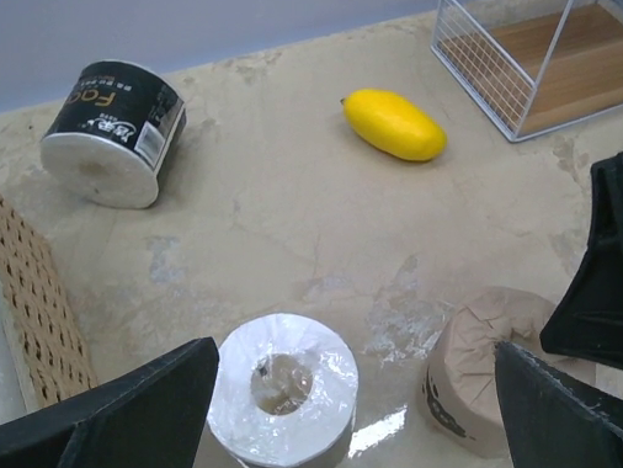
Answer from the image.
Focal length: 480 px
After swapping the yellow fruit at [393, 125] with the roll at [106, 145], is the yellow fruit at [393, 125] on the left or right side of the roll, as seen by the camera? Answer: Left
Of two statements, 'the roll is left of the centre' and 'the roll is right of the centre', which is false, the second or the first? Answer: The second
